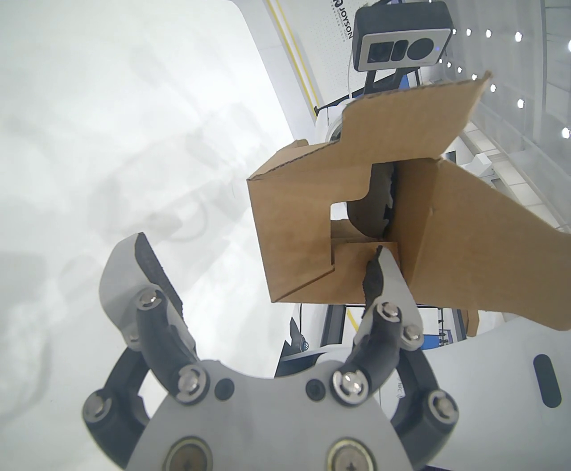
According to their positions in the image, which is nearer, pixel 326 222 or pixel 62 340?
pixel 326 222

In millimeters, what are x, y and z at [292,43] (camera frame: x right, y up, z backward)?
(219, 2183, -2275)

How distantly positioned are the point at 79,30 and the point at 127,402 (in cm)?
32.9

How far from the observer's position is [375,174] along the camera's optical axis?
12.1 centimetres

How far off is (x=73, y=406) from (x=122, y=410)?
0.172 metres

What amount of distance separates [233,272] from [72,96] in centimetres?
27.9

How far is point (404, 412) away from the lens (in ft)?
0.215

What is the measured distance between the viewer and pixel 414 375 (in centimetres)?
7.0

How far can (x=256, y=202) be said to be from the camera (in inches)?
4.09

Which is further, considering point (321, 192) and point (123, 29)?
point (123, 29)

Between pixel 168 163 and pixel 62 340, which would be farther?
pixel 168 163

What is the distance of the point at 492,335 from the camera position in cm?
33.4

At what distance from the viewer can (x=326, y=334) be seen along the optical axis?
1.978 meters

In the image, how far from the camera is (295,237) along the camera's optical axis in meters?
0.112

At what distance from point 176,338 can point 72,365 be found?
0.176 meters

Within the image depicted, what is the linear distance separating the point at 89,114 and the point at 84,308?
184 millimetres

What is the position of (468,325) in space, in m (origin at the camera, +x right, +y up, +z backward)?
(1.369, -0.605, -1.407)

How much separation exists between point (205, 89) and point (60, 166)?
25.1cm

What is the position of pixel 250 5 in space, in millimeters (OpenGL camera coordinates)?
(-195, 2048, -1726)

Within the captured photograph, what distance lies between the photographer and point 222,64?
0.377 meters

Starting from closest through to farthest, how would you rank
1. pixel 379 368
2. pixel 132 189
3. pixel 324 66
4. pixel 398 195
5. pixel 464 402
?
pixel 379 368 → pixel 398 195 → pixel 132 189 → pixel 464 402 → pixel 324 66

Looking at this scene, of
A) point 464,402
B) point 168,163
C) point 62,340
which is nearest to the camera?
point 62,340

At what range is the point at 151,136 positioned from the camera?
0.822 ft
